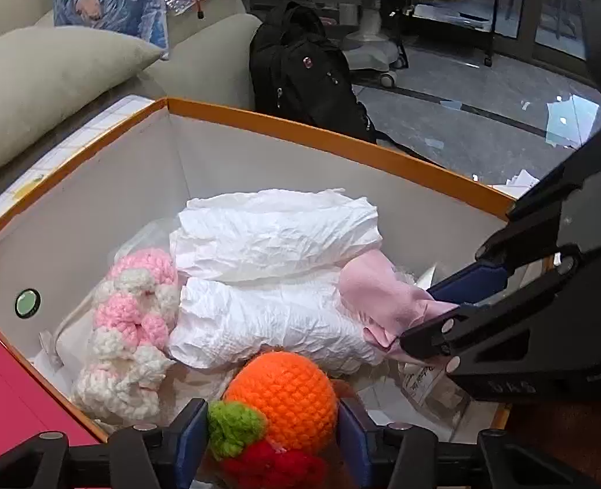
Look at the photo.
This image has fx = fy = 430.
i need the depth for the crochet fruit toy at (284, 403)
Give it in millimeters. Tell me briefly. The distance between the lens and the crochet fruit toy at (284, 403) is 130 mm.
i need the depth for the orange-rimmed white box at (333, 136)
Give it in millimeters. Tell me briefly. The distance between the lens and the orange-rimmed white box at (333, 136) is 263 mm.
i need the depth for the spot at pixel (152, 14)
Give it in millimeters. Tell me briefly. The distance between the lens and the spot at pixel (152, 14) is 693 mm.
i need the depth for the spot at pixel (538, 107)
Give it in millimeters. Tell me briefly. The distance between the lens and the spot at pixel (538, 107) is 1379 mm.
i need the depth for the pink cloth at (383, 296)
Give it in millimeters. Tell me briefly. The distance between the lens and the pink cloth at (383, 296) is 205 mm.
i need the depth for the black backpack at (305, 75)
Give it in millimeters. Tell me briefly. The distance between the lens and the black backpack at (305, 75) is 841 mm.
